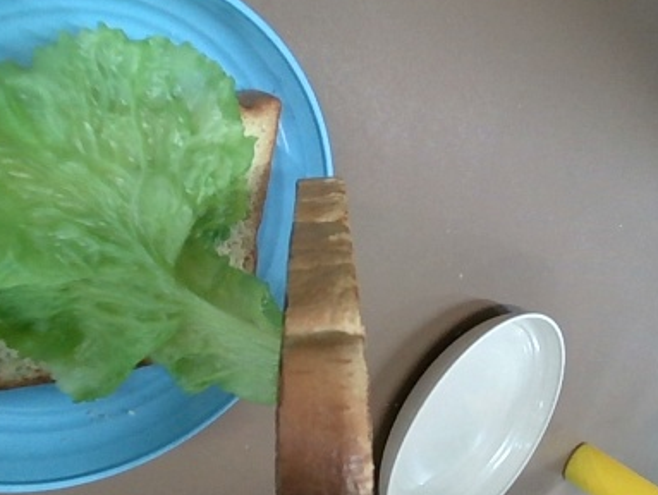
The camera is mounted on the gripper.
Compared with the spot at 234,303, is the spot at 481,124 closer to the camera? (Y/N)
N
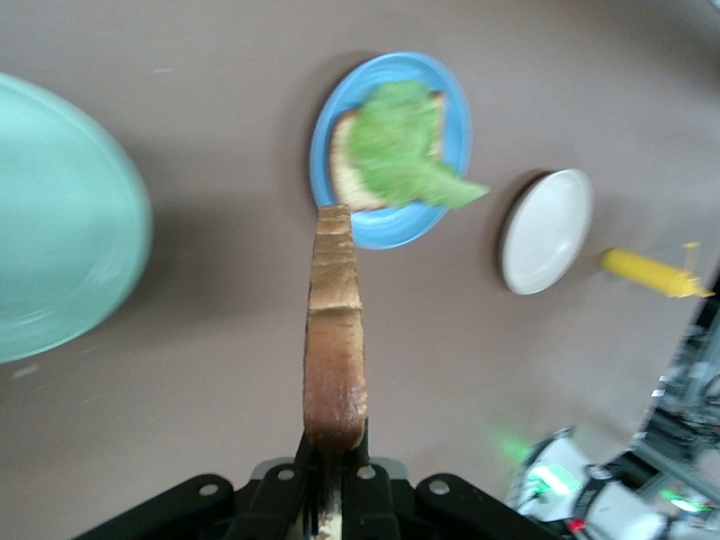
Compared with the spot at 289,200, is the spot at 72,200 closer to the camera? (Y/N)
Y
